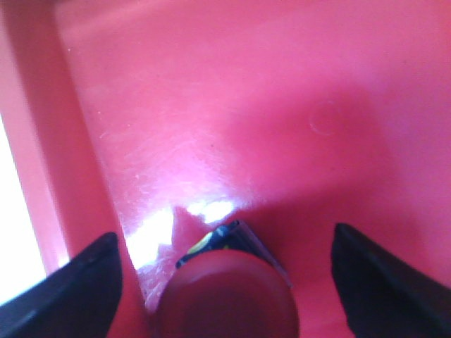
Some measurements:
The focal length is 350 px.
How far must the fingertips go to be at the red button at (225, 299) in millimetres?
31 millimeters
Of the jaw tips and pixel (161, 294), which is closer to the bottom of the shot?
pixel (161, 294)
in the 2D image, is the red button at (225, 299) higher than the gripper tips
no
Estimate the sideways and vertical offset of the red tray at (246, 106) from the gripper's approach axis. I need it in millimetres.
8 millimeters right, then 36 millimeters up
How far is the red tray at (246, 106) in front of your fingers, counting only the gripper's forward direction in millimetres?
71 millimeters
